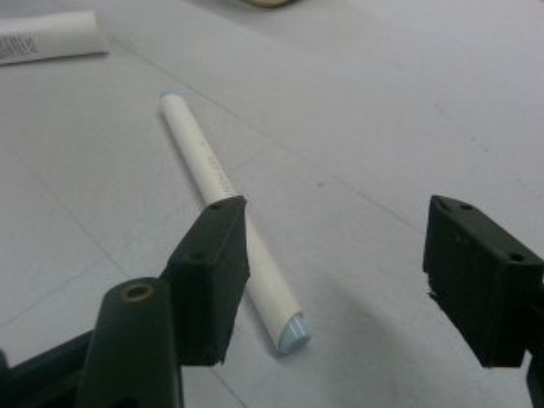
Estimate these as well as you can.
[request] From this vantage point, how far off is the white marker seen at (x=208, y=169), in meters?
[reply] 0.161 meters
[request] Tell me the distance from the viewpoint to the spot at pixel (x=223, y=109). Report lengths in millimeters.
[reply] 205 millimeters
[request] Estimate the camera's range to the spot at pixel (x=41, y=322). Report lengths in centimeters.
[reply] 13.0 centimeters
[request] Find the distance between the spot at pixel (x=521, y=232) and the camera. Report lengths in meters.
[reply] 0.148 meters
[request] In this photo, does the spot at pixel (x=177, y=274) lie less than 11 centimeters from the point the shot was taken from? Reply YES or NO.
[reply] YES
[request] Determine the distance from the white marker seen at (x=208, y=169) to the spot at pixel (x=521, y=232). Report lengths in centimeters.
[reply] 13.6 centimeters
